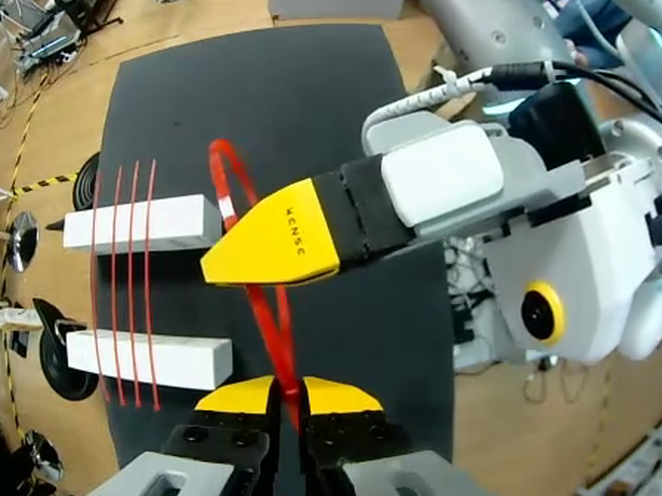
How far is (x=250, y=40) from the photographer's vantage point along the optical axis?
1.995ft

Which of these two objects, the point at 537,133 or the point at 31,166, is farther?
the point at 31,166

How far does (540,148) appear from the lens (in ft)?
0.37

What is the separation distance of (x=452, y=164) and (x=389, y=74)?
660mm

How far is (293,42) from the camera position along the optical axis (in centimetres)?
61.4

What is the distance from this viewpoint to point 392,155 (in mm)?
81

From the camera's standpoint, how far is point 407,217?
0.08 meters

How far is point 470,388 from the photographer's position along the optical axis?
1266 mm

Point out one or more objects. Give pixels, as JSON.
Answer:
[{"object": "pinched red tie", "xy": [269, 324]}]

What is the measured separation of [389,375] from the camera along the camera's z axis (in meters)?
0.52

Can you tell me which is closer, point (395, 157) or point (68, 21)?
point (395, 157)

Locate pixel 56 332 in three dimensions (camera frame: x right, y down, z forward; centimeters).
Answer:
(-74.8, 24.5, 59.5)

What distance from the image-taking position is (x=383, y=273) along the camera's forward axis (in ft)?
1.78

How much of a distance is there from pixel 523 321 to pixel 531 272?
2.2 cm

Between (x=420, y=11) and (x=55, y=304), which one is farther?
(x=420, y=11)

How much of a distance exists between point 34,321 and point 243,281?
1.89m

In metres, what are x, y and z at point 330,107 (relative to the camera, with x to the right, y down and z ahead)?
(0.004, -0.285, 0.589)

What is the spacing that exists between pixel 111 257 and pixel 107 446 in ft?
4.52
